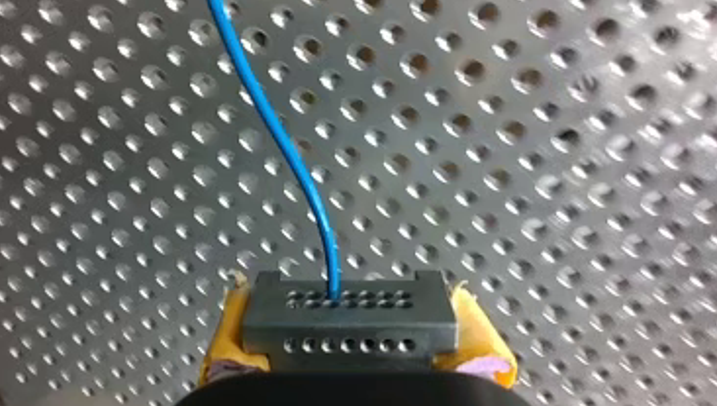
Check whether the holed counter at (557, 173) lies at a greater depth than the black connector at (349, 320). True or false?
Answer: true
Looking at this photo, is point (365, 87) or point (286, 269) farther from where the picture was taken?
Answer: point (286, 269)
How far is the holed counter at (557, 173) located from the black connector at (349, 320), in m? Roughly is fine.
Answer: 0.14 meters
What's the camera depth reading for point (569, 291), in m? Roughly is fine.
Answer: 0.26 meters
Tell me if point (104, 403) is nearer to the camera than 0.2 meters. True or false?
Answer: false
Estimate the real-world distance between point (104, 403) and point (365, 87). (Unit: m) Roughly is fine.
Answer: 0.24 meters
